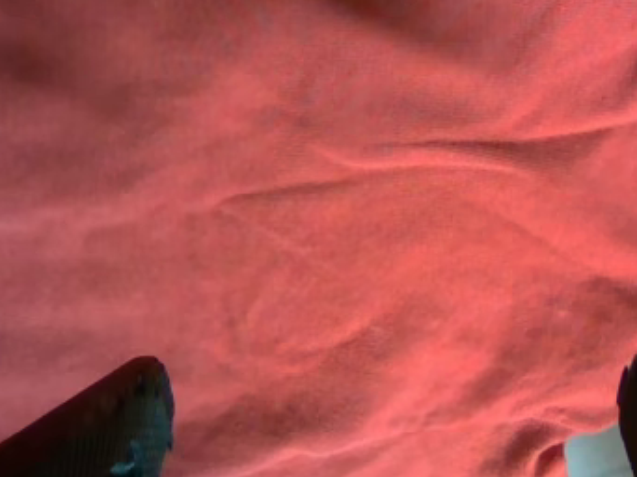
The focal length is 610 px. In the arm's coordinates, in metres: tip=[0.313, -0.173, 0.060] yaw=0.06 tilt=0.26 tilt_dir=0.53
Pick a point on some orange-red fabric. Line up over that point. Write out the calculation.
Orange-red fabric: at (352, 122)
Spot straight below the gripper: (331, 211)
Gap right in the picture ~ 0.006 m
Gap up in the picture ~ 0.025 m
Picture right, in the arm's axes = (cos(yaw), sin(yaw)) = (cos(0.06), sin(0.06)) = (0.998, 0.060)
Picture up, in the arm's axes = (-sin(yaw), cos(yaw)) = (-0.060, 0.998)
Move = gap right * picture right + gap up * picture up = 0.006 * (0.998, 0.060) + 0.025 * (-0.060, 0.998) = (0.004, 0.025) m
New position = tip + move = (0.313, -0.173) + (0.004, 0.025) = (0.317, -0.148) m
Distance to move = sqrt(0.004**2 + 0.025**2) = 0.025 m
Lined up before moving (within 0.02 m)? 0.025 >= 0.02, so no
